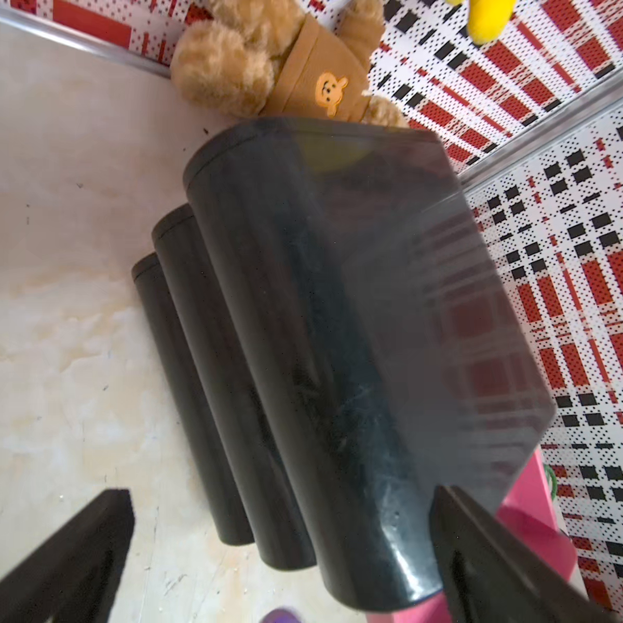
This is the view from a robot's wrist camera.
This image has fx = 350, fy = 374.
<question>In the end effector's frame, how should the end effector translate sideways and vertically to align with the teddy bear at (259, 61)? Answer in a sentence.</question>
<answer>To center the teddy bear at (259, 61) on the tool axis, the gripper moves 1.5 centimetres left and 13.3 centimetres up.</answer>
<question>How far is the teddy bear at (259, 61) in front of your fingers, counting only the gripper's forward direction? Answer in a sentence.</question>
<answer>To be level with the teddy bear at (259, 61), the gripper must still advance 32.4 centimetres.</answer>
